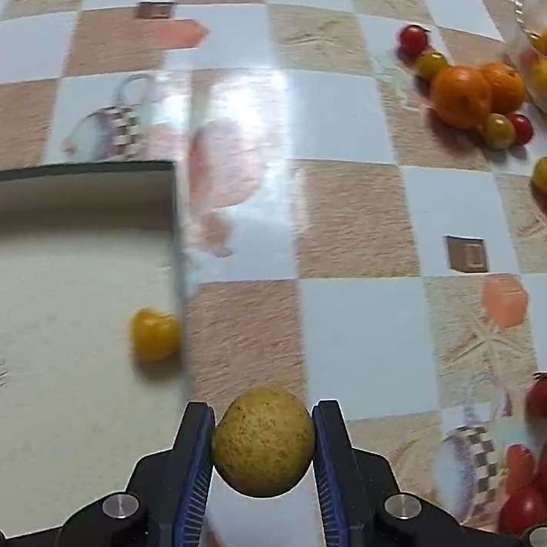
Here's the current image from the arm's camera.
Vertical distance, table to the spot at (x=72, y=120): 0.0cm.
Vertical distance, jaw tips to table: 6.7cm.
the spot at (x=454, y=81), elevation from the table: 3.1cm.
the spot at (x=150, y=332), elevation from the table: 1.8cm.
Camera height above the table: 20.1cm.
